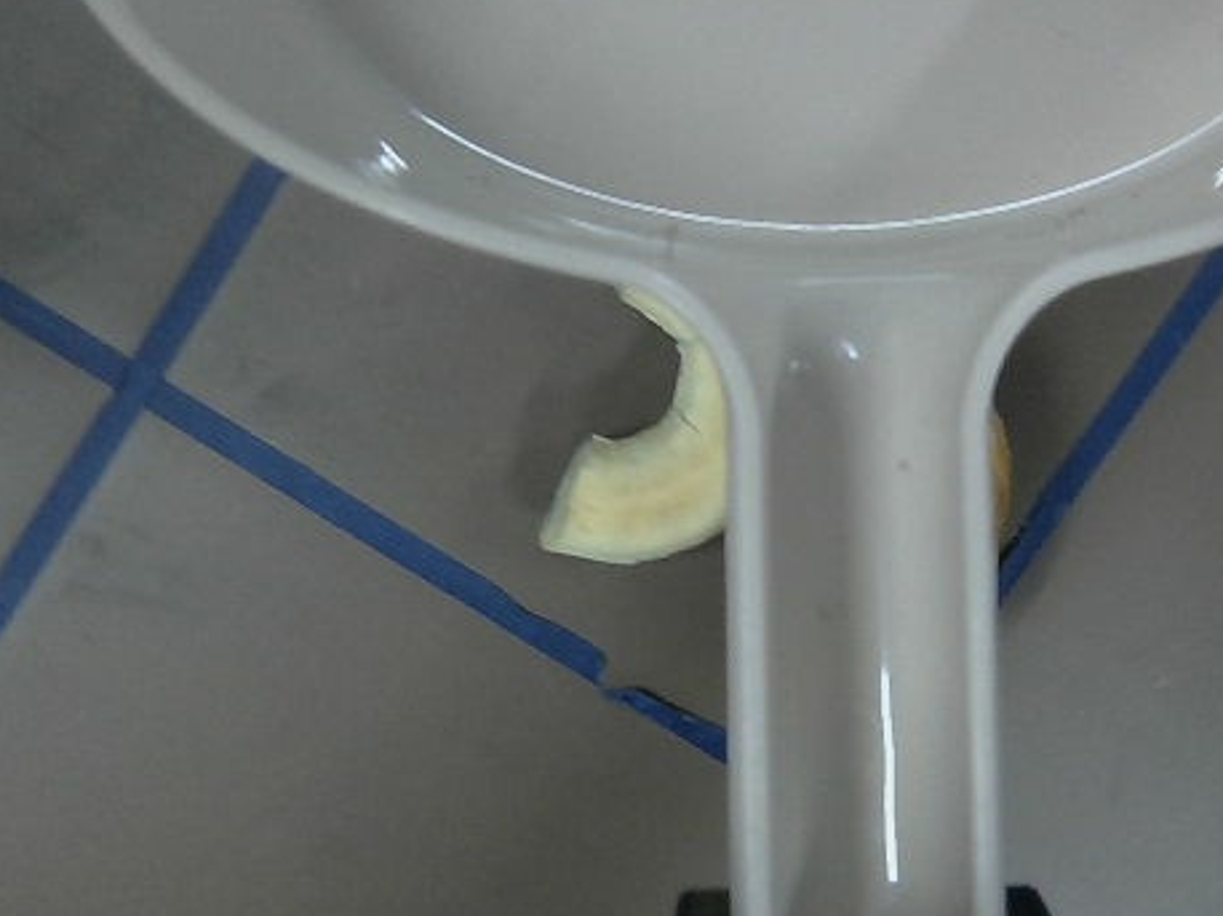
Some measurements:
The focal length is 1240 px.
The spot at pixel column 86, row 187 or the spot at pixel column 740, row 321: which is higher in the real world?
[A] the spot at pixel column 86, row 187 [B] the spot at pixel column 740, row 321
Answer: [B] the spot at pixel column 740, row 321
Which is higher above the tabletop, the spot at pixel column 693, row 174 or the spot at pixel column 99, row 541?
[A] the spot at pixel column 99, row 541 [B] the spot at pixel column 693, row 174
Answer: [B] the spot at pixel column 693, row 174
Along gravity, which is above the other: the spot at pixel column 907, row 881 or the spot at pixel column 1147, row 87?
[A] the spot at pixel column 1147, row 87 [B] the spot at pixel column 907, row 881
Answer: [B] the spot at pixel column 907, row 881
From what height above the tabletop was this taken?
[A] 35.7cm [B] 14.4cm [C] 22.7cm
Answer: [A] 35.7cm
